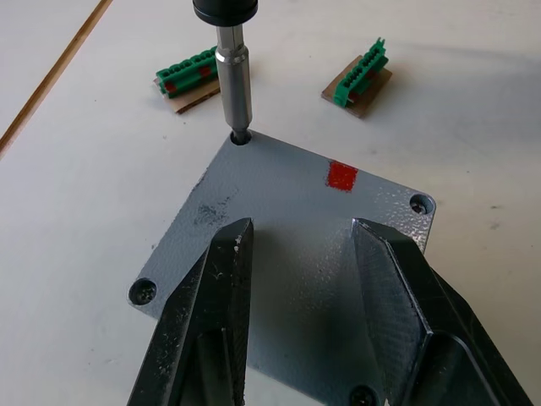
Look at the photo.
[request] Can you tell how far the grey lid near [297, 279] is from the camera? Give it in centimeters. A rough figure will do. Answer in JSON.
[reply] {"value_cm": 10}
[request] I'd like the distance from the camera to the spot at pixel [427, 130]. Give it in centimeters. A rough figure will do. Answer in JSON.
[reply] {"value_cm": 19}
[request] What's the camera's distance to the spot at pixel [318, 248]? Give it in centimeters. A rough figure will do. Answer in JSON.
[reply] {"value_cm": 10}
